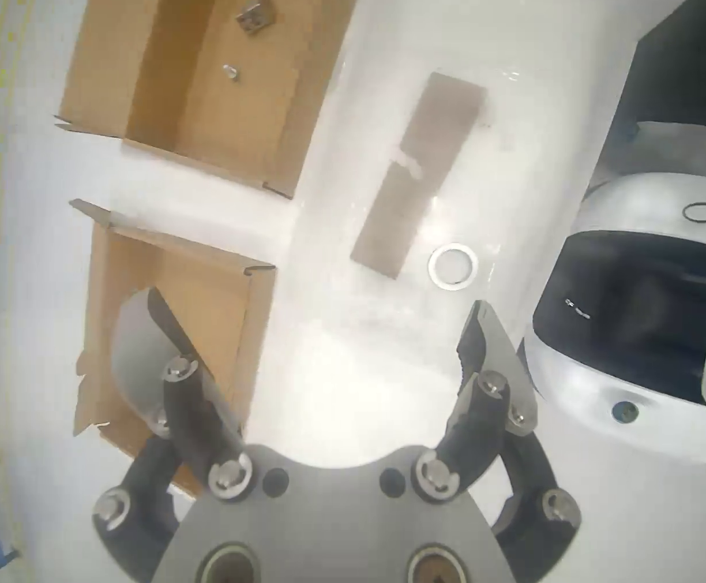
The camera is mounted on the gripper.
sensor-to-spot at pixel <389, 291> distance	32 cm
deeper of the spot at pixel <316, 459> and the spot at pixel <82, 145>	The spot at pixel <82, 145>
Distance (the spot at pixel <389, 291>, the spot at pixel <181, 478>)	38 cm
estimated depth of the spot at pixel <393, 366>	33 cm
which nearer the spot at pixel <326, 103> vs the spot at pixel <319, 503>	The spot at pixel <319, 503>
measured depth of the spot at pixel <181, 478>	35 cm
